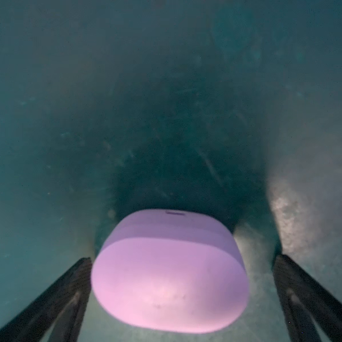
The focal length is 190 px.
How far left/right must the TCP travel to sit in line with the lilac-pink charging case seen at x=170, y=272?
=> left by 0.3 inches
